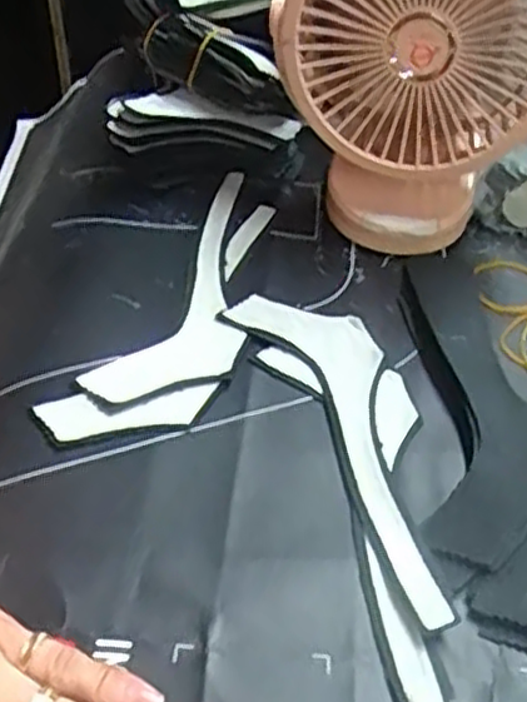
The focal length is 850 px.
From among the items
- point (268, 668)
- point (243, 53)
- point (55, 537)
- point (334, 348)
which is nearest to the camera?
point (268, 668)

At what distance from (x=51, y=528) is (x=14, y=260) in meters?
0.195

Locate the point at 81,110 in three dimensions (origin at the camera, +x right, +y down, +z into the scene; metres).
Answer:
(-0.126, -0.168, 0.603)

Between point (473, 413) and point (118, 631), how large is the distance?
163 millimetres

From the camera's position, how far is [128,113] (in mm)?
452

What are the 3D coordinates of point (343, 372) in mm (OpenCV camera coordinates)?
(36, 10, 382)

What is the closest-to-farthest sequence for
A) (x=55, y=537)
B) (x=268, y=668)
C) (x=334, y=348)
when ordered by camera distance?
(x=268, y=668), (x=55, y=537), (x=334, y=348)

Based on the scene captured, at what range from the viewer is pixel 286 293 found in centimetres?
42.0

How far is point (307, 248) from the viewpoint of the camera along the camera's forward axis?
45.4 cm

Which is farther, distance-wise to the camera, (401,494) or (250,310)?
(250,310)

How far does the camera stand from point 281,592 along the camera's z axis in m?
0.305

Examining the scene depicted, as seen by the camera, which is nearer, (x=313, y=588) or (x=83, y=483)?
(x=313, y=588)

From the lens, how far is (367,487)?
0.335 metres

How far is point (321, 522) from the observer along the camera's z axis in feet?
1.063

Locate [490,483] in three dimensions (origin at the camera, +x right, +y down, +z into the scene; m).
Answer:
(0.089, 0.052, 0.330)

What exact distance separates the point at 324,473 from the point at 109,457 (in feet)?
0.288

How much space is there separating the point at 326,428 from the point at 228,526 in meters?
0.064

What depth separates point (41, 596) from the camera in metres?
0.304

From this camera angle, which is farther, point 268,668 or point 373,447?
point 373,447

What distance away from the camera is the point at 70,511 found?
1.095 feet

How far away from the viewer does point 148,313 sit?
410 mm

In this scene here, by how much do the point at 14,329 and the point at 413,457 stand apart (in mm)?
216
